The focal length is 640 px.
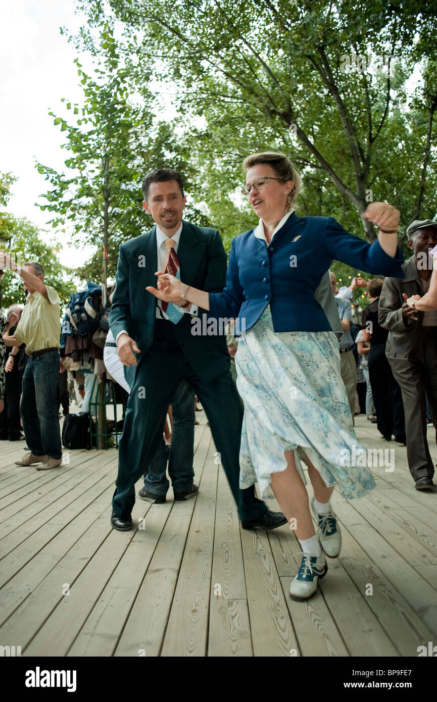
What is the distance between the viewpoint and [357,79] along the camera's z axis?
16.8 metres

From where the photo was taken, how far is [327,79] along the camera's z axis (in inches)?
590

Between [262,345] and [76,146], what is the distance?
926 centimetres

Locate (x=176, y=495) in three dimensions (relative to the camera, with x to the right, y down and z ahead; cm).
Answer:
(-36, 125, 552)

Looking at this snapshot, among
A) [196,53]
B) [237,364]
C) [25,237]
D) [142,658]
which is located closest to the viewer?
[142,658]

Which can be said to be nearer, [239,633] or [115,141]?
[239,633]

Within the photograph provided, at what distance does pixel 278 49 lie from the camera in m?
15.5

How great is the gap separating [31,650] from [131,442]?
73.4 inches

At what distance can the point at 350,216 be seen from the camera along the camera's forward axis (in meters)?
29.0

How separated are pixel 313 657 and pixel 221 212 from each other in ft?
97.0

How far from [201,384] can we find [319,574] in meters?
1.59

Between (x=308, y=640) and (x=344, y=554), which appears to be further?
(x=344, y=554)

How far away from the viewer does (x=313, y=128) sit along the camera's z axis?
2062 cm

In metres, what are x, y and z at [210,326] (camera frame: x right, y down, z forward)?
(-0.05, -0.17, 4.34)

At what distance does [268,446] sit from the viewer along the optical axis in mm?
3035

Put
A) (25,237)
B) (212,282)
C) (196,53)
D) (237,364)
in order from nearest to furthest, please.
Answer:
(237,364) < (212,282) < (196,53) < (25,237)

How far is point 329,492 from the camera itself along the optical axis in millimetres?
3244

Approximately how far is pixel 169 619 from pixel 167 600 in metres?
0.25

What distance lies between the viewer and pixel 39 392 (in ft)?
24.8

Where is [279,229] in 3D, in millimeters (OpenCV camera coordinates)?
(313, -625, 3273)

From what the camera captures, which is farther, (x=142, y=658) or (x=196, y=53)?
(x=196, y=53)

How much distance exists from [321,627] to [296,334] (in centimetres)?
133

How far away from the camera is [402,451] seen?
26.3 ft
